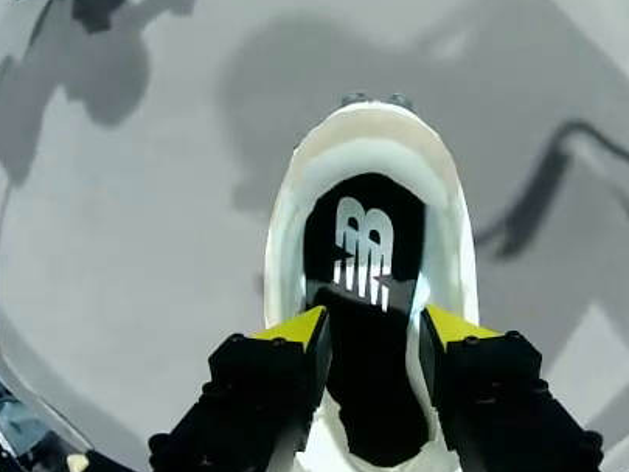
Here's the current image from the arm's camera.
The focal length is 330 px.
1. Checking: how far is the spot at pixel x=109, y=331 from the spot at pixel x=131, y=252 (meters)?
0.089 m
2. depth from camera for the spot at pixel x=109, y=331
(Unit: meters)
0.249 m
3. Kindly provide the distance between the spot at pixel x=112, y=170 and the spot at pixel x=298, y=135. (Unit: meters)
0.154 m
4. What's the depth of the spot at pixel x=583, y=10 in this frame (meters)?
0.144 m
5. Camera distance of the spot at pixel x=131, y=252 (meters)?
0.230 m
6. Relative to the camera, is the spot at pixel x=278, y=396 nearer than the spot at pixel x=112, y=170?
Yes
